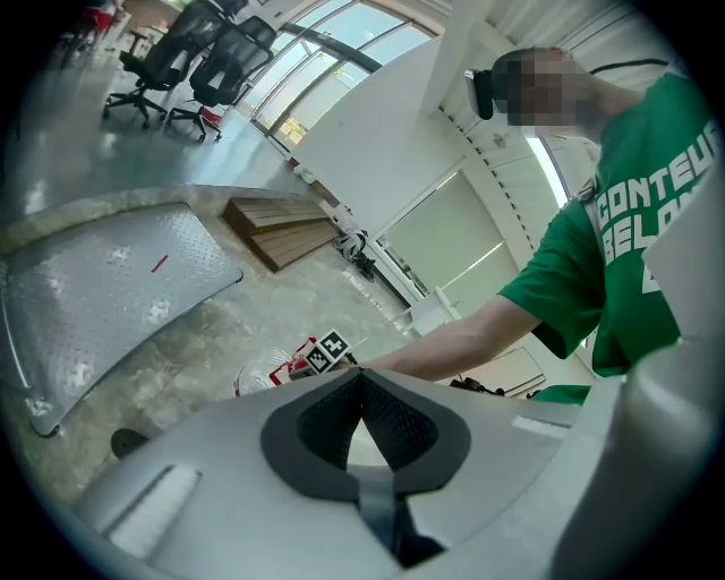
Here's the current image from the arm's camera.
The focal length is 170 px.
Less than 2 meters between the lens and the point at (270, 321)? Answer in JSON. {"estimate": true}
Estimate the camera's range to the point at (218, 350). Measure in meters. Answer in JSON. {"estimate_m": 0.66}
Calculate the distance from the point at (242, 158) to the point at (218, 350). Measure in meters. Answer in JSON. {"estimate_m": 1.97}
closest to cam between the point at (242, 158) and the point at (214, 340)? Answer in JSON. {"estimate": "point at (214, 340)"}
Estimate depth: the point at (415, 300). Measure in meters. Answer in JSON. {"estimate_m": 3.54}
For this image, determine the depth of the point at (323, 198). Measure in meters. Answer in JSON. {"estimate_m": 2.90}
